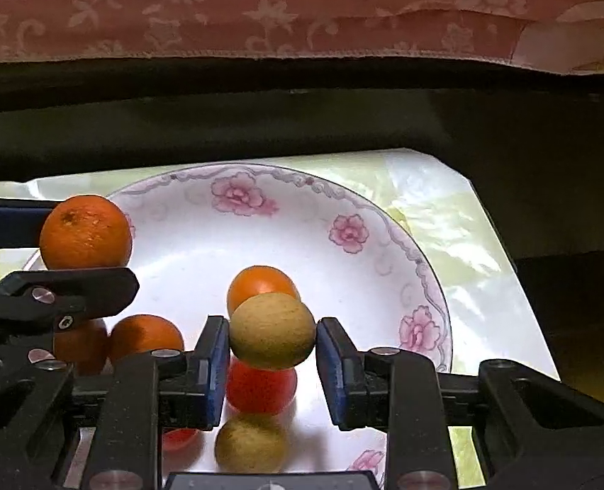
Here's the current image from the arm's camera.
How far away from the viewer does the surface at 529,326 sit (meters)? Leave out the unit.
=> 0.225
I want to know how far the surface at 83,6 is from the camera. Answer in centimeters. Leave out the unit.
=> 24.0
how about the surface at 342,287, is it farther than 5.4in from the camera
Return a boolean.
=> True
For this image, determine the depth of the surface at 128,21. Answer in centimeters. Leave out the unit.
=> 25.0
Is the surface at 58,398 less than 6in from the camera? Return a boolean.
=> True
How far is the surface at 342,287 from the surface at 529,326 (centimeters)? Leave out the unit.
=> 9.0
